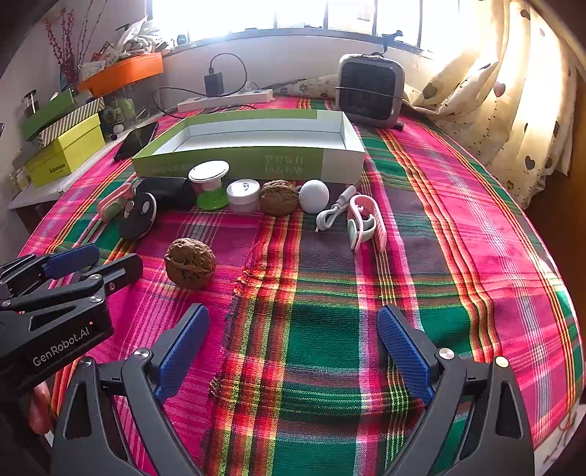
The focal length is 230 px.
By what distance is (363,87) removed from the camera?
0.294 m

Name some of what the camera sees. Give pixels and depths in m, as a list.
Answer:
- open green-and-white box [256,161]: 0.191 m
- black oval remote [138,215]: 0.152 m
- white jar [243,196]: 0.161 m
- walnut [279,198]: 0.159 m
- green-and-white stand [210,185]: 0.166 m

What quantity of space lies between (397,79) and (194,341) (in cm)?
41.1

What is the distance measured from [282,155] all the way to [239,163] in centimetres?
4.0

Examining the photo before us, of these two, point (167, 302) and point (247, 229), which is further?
point (247, 229)

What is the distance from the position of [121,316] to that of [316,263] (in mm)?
135

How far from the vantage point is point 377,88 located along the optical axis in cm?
28.4

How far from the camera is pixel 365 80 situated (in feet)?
0.932

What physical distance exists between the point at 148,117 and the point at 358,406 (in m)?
0.784

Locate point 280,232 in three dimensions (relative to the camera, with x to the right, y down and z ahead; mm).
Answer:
(-8, -10, 160)

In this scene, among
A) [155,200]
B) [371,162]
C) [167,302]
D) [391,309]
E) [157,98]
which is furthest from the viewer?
[157,98]

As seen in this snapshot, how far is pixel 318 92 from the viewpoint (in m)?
0.489

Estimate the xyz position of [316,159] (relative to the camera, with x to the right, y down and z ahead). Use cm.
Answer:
(2.2, -7.6, 18.8)

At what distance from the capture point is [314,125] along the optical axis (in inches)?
11.43

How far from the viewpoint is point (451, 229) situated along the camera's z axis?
0.536 ft

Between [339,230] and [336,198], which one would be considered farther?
[336,198]

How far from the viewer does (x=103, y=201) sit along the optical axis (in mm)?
173

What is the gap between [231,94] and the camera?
461 millimetres
